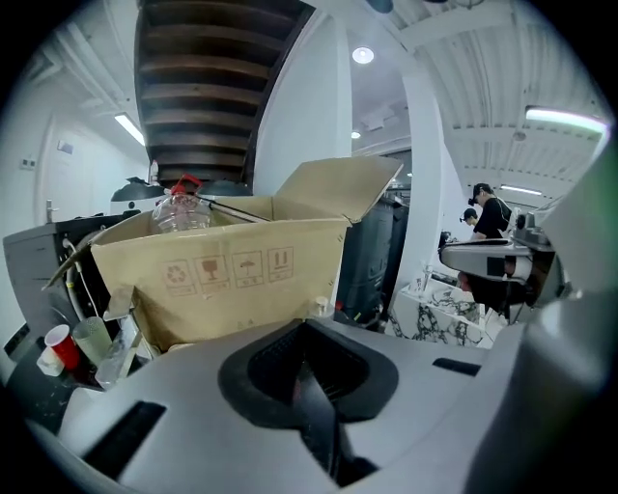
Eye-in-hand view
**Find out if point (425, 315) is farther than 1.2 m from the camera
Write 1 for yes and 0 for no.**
0

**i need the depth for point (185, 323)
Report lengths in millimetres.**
roughly 220 mm

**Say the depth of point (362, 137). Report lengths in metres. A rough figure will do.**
roughly 5.59 m

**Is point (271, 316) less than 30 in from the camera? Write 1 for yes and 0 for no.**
1

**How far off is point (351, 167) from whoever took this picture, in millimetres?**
roughly 456 mm

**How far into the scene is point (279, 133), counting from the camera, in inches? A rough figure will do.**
roughly 43 in

